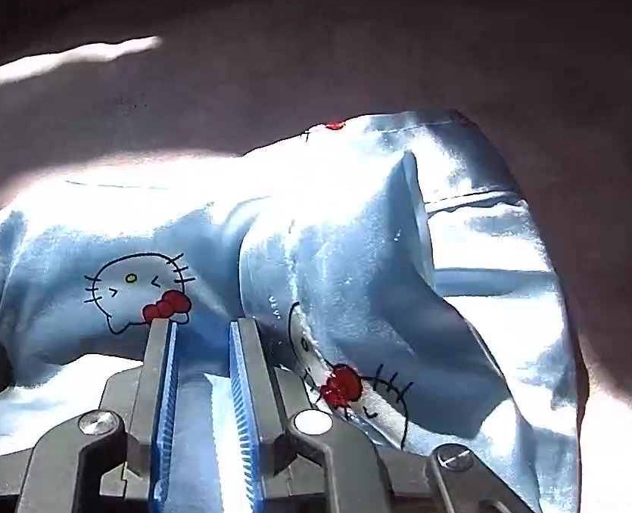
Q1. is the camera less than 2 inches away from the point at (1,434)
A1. no

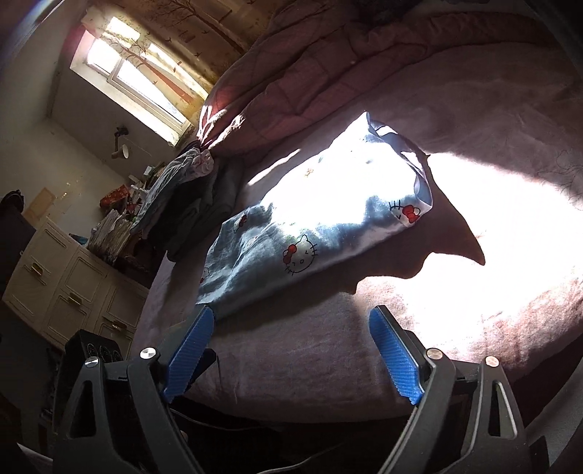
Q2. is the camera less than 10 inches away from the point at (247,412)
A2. yes

